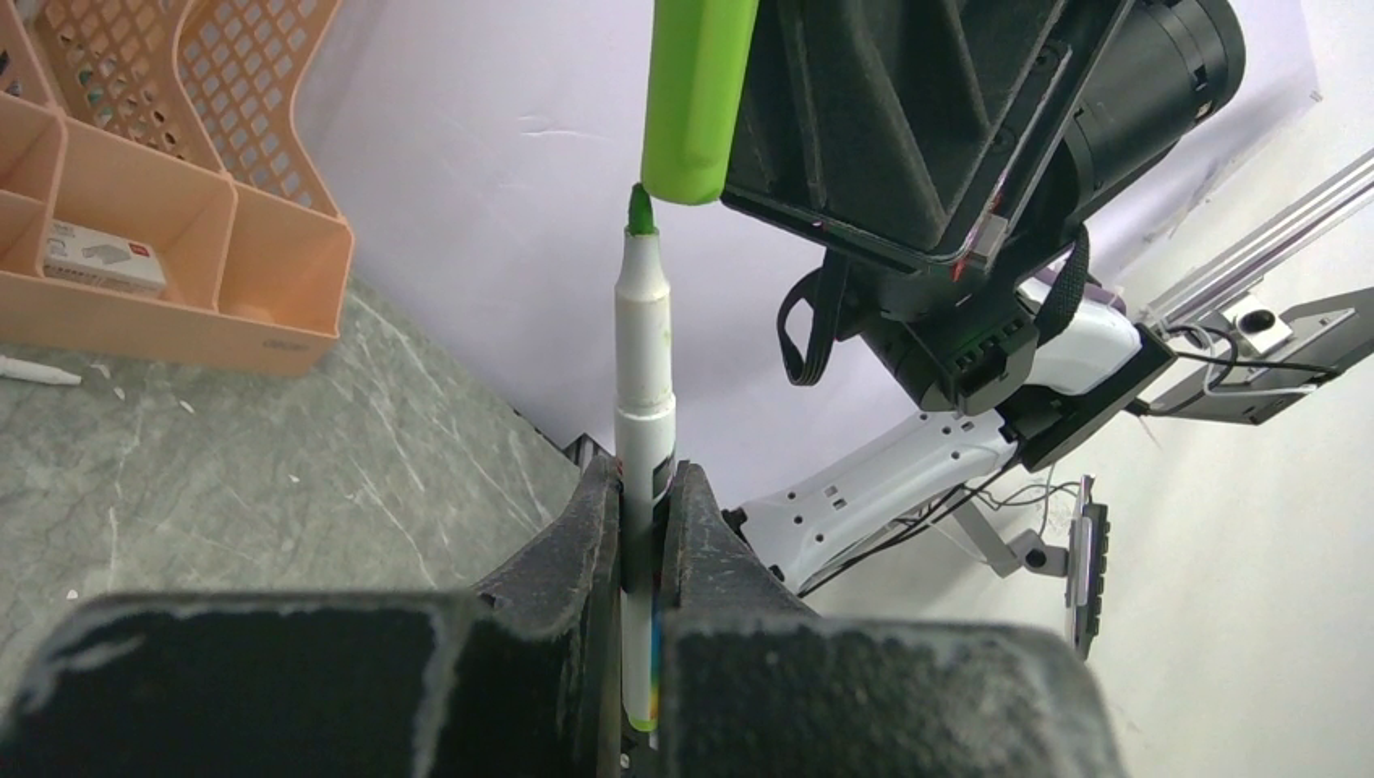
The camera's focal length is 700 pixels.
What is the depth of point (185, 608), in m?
0.03
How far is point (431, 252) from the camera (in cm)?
66.8
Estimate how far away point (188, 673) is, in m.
0.03
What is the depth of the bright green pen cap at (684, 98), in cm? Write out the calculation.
Physical size ≈ 1.0 cm
Edge pixels: (649, 96), (738, 103)
Apparent size = √((738 - 649)² + (103 - 96)²) = 89 px
Depth = focal length × physical size / apparent size = 700 × 1.0 / 89 = 7.9 cm
